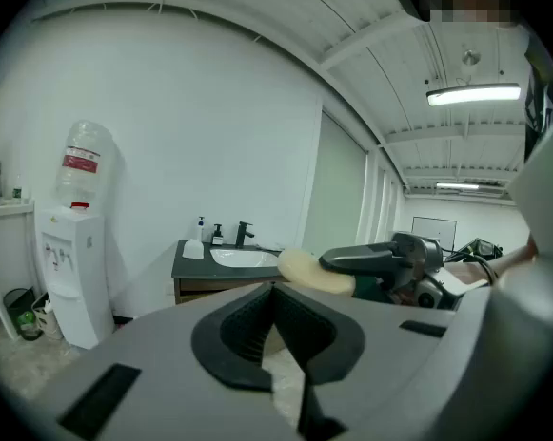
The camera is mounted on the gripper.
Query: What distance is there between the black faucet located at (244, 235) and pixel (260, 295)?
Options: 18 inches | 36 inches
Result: 36 inches
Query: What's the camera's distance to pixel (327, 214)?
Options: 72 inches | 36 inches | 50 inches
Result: 72 inches
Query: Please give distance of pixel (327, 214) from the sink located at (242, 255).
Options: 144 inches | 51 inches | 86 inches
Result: 51 inches
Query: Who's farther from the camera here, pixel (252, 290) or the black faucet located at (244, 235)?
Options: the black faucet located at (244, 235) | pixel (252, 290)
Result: the black faucet located at (244, 235)
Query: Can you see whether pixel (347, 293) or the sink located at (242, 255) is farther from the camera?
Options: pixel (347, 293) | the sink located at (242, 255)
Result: the sink located at (242, 255)
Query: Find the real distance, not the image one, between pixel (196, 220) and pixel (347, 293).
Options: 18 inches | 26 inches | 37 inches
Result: 37 inches
